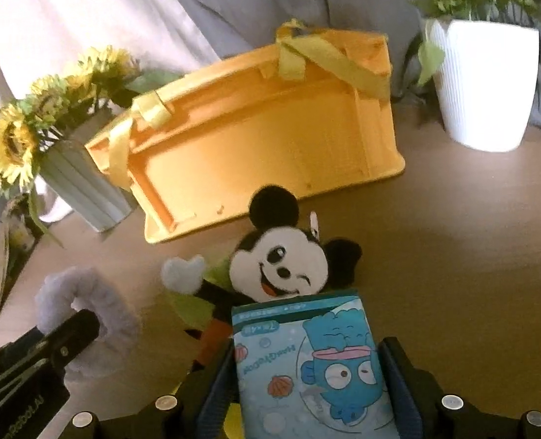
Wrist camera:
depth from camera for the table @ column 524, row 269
about 0.158m
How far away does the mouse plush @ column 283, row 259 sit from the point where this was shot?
about 0.174m
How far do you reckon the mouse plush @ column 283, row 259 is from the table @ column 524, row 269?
about 0.173m
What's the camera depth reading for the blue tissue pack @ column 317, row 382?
about 0.088m
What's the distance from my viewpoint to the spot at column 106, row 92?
about 0.389m
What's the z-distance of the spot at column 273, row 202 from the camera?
about 0.208m
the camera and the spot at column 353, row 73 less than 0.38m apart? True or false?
true
